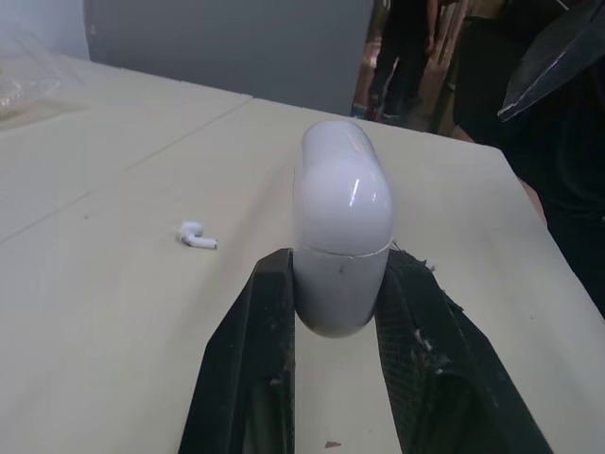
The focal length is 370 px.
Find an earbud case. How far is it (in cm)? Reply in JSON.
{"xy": [342, 251], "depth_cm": 7.1}
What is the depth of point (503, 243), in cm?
34.3
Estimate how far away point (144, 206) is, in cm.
28.3
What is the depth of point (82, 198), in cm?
28.0
